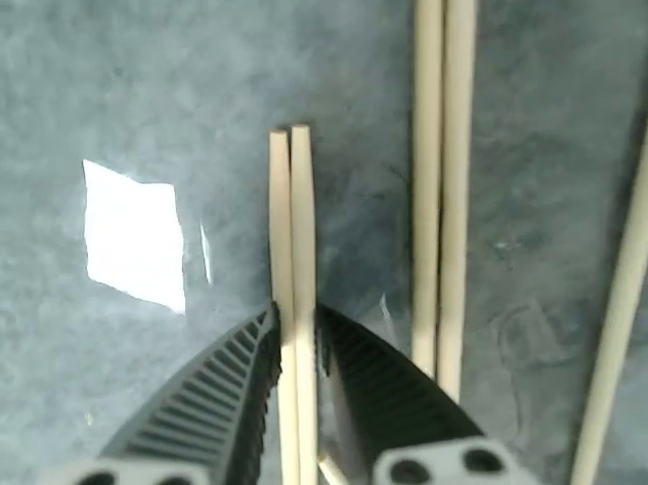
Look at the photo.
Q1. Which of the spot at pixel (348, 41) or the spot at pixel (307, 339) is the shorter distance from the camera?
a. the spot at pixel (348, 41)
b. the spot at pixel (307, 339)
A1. a. the spot at pixel (348, 41)

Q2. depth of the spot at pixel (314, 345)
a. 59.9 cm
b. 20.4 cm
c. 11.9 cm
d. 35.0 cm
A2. c. 11.9 cm

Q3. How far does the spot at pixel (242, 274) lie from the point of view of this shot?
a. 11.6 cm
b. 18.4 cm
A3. a. 11.6 cm

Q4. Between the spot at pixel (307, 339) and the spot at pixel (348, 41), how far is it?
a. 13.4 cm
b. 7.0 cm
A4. b. 7.0 cm

